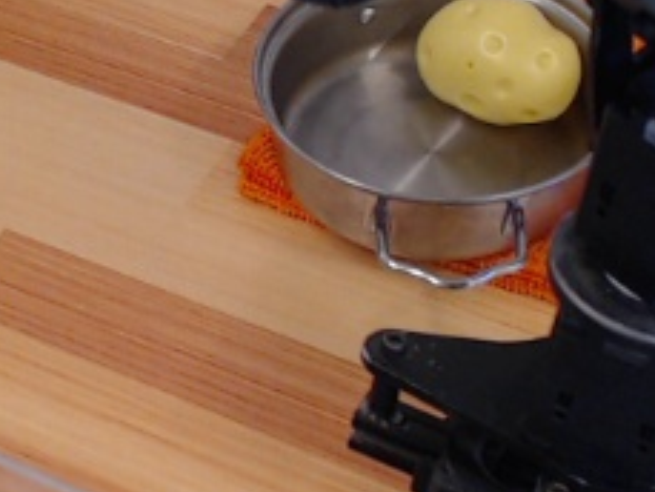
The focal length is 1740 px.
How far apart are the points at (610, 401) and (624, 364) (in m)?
0.010
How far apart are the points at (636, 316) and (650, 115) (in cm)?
3.6
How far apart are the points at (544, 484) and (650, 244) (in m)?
0.076
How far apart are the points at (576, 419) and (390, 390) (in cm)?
4.5
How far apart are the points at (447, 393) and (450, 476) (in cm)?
1.7
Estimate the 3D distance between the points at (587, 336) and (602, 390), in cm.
1.2
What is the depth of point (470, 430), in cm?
35.5
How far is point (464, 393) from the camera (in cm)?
34.8
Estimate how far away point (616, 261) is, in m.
0.306
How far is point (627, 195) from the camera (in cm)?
29.8
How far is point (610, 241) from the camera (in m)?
0.306
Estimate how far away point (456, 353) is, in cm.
35.7
